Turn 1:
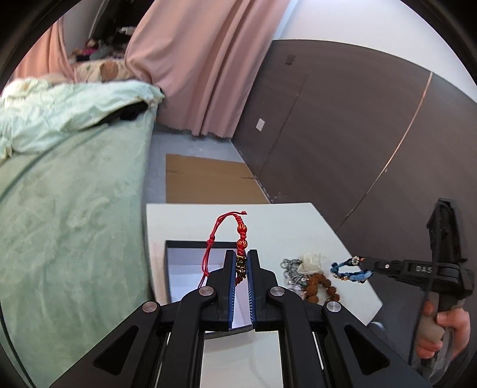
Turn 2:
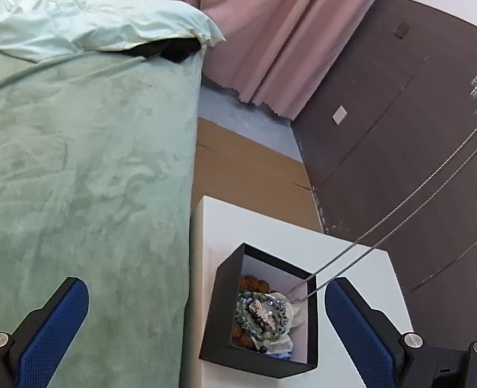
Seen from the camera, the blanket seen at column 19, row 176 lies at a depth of 25.3cm.
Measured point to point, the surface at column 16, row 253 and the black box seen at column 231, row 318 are 21.3cm apart.
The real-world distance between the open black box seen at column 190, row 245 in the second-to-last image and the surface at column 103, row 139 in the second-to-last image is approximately 45.9cm.
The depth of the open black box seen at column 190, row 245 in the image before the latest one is 22.0cm.
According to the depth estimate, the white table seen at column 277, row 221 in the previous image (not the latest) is 40.6cm from the camera.
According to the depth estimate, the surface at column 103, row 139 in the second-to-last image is 40.2cm from the camera.
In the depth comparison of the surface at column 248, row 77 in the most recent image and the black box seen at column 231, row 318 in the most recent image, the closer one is the black box seen at column 231, row 318 in the most recent image.
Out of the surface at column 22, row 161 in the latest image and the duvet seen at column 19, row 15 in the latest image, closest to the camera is the surface at column 22, row 161 in the latest image.
